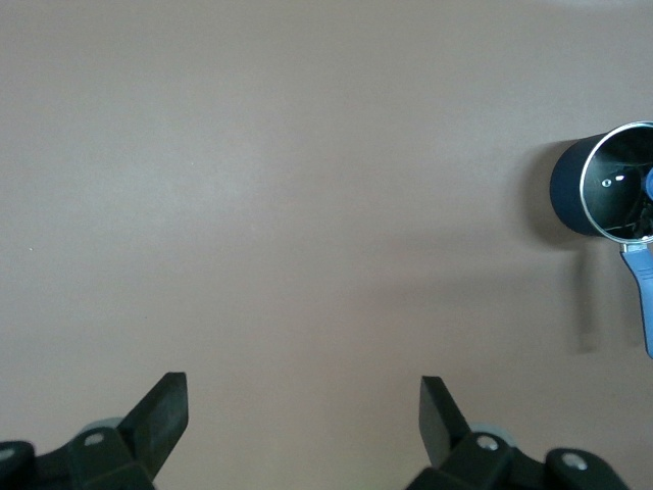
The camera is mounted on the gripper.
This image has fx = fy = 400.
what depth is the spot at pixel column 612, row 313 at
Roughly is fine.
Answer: Roughly 26in.
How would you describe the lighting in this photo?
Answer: Soft and somewhat dim
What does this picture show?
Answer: Two black gripper fingers reach in from the bottom over a mostly bare surface, with a dark blue pot-like container with a blue handle partly visible at the right edge.
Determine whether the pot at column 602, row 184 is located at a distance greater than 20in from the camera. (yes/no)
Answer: Yes.
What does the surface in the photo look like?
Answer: It is a plain, smooth, beige-grey surface with a slight sheen.
